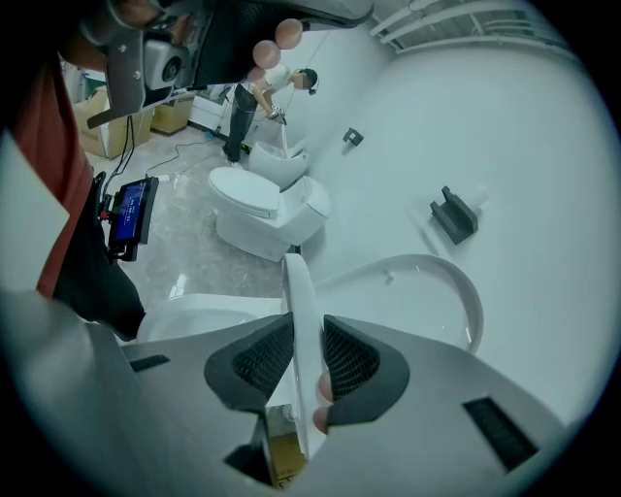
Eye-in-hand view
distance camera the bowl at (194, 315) 13.7 in
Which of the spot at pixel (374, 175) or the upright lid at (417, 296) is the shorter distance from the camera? the upright lid at (417, 296)
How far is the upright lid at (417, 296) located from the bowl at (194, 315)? 24.5 in
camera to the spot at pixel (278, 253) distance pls 42.6 in
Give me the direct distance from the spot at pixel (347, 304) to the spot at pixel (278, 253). 30.1 in
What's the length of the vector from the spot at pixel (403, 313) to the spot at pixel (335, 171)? 48.4 in
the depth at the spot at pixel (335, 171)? 47.9 in
